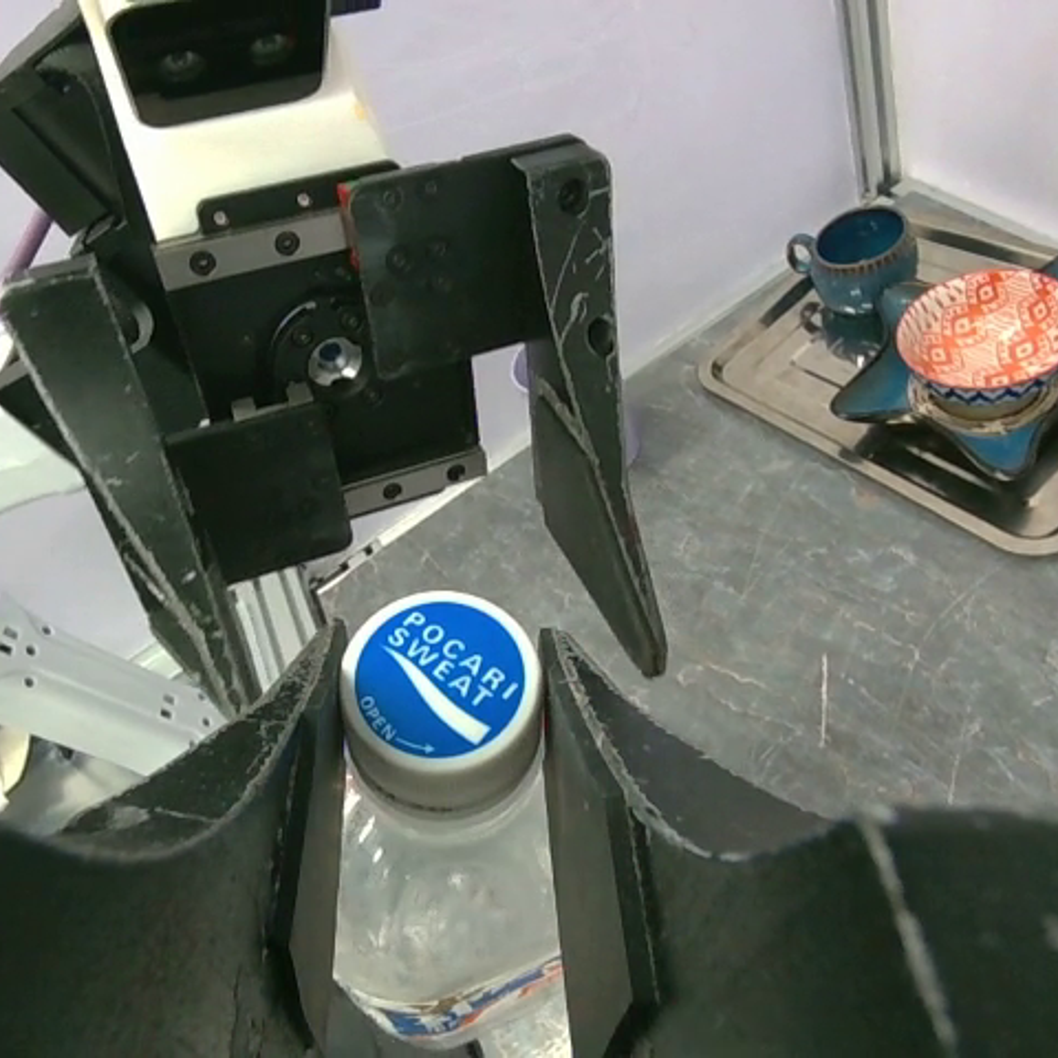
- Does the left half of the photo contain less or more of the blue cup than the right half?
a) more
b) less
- b)
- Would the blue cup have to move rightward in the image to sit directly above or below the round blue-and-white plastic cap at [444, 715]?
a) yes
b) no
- b)
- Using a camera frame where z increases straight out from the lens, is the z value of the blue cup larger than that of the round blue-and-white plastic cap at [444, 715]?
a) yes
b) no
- a)
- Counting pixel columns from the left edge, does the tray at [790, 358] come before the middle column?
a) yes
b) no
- b)
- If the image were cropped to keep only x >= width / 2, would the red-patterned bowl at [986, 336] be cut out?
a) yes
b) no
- b)
